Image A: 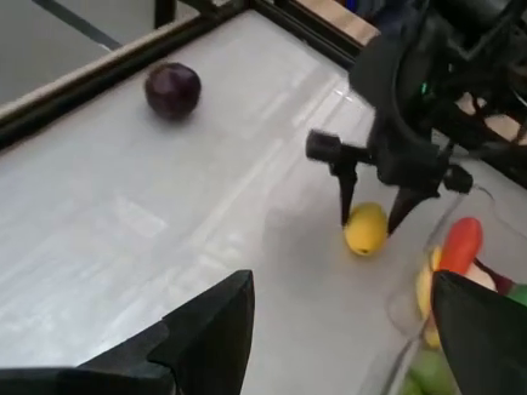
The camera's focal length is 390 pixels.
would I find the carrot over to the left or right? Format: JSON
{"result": "right"}

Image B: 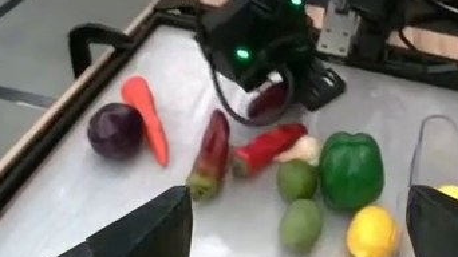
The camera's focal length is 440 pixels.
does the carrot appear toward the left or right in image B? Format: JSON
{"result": "left"}

